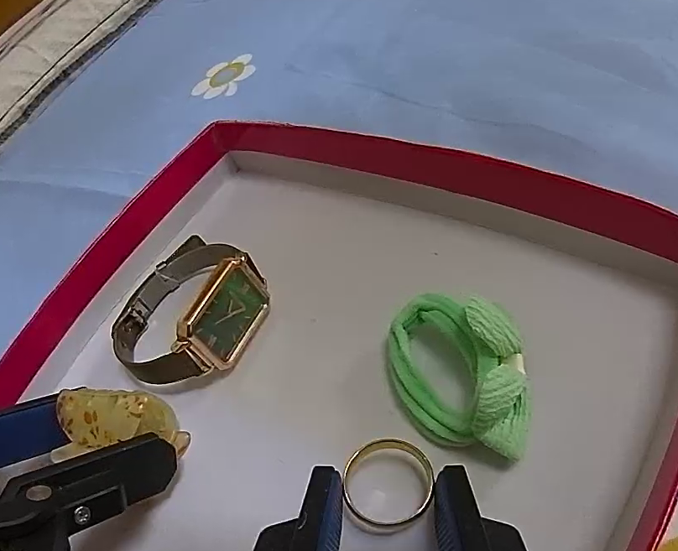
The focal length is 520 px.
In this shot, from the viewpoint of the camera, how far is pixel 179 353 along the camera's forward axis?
0.157 meters

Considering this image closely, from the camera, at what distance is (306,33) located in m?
0.312

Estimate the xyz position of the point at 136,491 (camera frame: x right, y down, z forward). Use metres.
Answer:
(-0.060, 0.060, 0.132)

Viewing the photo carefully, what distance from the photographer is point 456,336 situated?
0.447 ft

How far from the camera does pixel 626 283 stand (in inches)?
5.46

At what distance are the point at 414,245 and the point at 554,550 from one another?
10.7 centimetres

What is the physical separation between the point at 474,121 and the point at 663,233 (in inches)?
4.02

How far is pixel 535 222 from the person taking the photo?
156 mm

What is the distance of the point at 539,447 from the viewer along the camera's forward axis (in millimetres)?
120

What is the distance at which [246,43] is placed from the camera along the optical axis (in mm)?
335

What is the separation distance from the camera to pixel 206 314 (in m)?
0.160

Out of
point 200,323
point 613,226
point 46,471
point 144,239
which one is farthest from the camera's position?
point 144,239

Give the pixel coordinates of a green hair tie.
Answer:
[460, 374]

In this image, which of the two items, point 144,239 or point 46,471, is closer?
point 46,471

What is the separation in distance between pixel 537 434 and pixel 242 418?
8.9 cm

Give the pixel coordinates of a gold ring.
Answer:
(387, 487)

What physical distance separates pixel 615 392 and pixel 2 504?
0.518ft

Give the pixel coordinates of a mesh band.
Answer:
(174, 366)

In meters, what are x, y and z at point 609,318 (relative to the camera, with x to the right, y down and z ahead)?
(0.078, 0.011, 0.135)

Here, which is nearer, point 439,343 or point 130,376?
point 439,343
